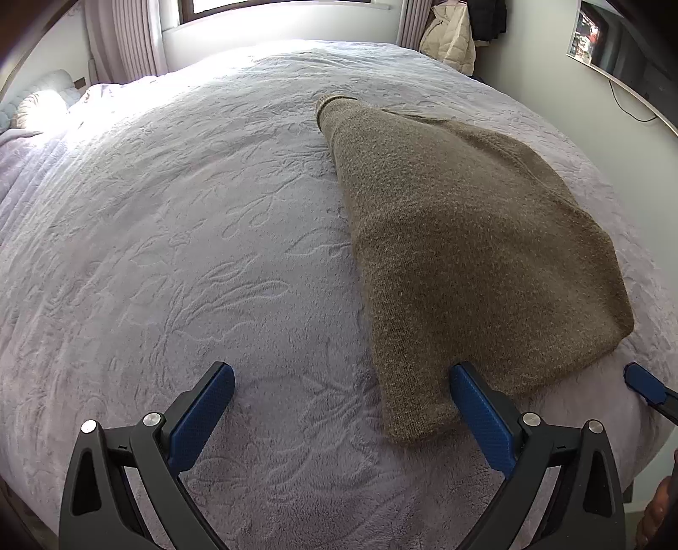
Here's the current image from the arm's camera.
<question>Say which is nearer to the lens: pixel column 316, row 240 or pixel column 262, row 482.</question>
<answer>Pixel column 262, row 482 is closer to the camera.</answer>
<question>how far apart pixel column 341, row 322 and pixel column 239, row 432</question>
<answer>73 mm</answer>
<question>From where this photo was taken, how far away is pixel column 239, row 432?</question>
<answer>Close to 99 mm.</answer>
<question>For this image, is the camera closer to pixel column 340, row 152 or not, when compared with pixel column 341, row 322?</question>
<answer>No</answer>
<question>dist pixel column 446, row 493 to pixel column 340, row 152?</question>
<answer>roughly 204 mm</answer>
